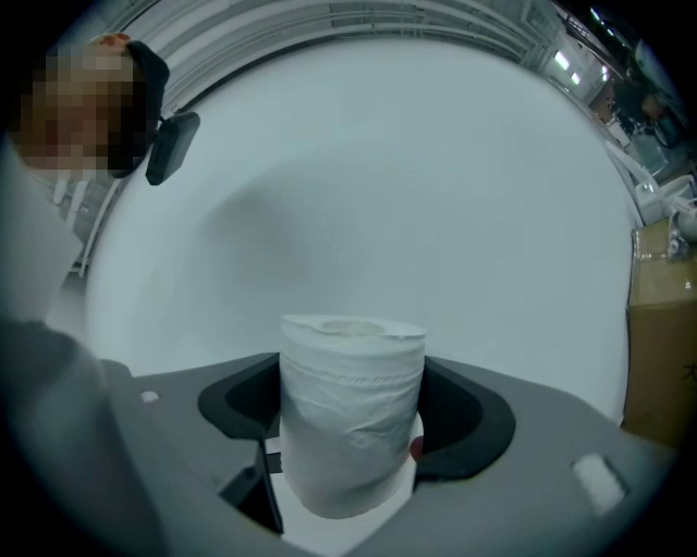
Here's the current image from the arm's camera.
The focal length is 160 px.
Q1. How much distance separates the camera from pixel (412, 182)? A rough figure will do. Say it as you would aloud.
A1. eight inches

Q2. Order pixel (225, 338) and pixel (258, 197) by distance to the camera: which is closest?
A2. pixel (225, 338)

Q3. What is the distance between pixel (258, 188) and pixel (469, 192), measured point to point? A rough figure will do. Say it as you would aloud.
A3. twelve inches

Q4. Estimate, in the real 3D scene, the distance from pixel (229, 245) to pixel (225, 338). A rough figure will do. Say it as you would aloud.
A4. five inches

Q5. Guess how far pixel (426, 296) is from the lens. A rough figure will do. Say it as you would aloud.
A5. six inches

